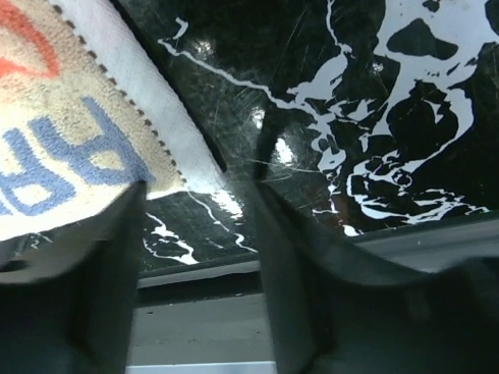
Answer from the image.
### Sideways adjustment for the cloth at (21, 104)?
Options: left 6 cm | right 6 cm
left 6 cm

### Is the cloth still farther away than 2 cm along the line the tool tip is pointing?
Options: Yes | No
No

